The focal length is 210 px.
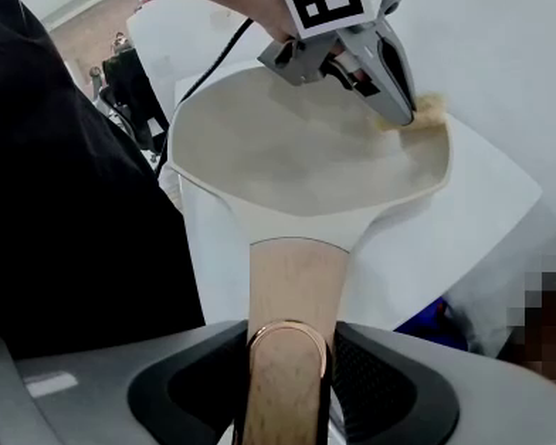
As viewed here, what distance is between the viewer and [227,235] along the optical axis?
0.200 m

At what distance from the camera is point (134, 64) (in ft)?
3.708

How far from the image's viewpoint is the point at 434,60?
25.7 cm

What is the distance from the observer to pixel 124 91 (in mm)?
1263

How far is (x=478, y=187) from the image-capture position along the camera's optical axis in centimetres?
18.2

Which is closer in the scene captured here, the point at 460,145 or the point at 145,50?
the point at 460,145

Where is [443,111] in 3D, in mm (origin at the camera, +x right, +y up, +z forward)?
(176, 121, 177)

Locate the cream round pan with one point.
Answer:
(297, 155)

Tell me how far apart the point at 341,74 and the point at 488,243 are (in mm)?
226

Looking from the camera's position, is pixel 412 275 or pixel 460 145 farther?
pixel 460 145

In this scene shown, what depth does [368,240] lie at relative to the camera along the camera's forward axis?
17.2cm

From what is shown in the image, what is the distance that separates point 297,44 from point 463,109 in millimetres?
302

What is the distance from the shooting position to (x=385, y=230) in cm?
17.5

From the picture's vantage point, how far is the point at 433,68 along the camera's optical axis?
0.878 feet

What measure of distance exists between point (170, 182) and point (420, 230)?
1.934 meters

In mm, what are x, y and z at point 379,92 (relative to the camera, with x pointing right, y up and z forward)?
(94, 124, 171)

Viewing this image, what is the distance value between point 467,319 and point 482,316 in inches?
2.06

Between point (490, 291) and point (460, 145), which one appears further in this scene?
point (490, 291)
